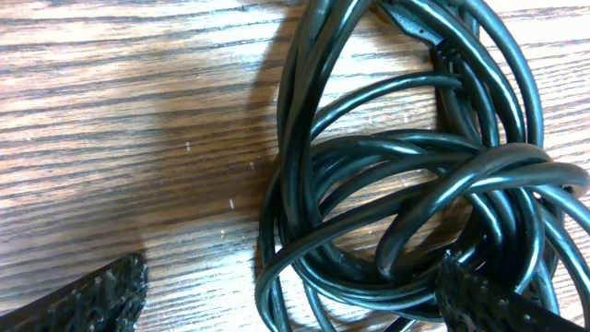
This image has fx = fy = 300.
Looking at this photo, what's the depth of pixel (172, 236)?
It's 9.7cm away.
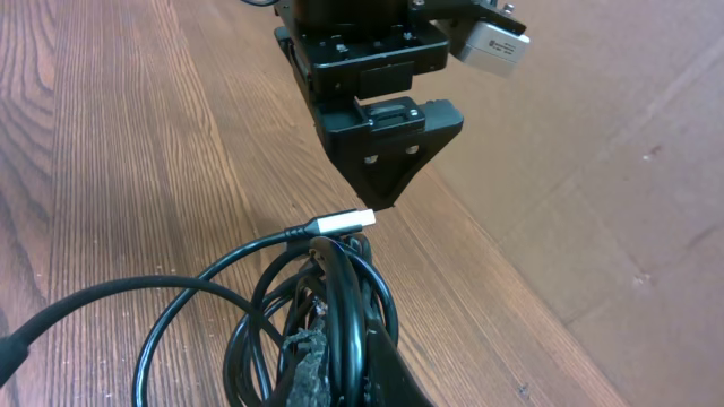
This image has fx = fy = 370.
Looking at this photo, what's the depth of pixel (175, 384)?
It's 24.2cm away.
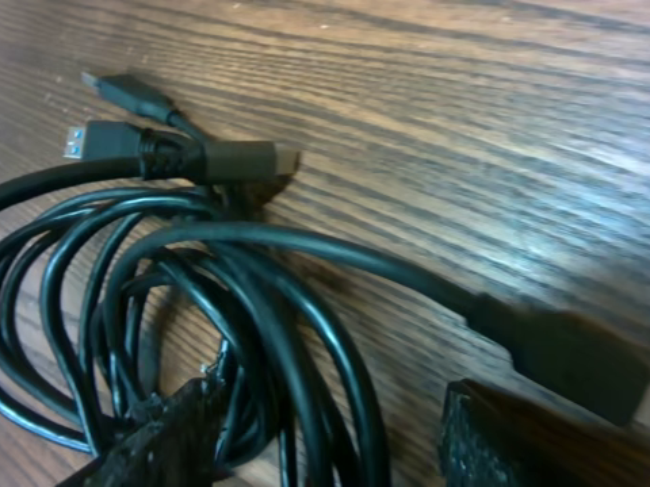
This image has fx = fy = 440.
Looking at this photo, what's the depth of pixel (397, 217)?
It's 11.2cm away.
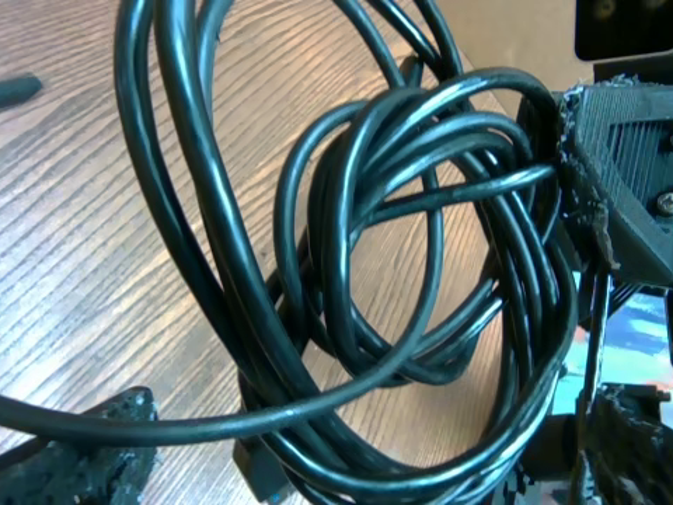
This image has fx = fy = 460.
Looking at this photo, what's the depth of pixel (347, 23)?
It's 58.4cm away.
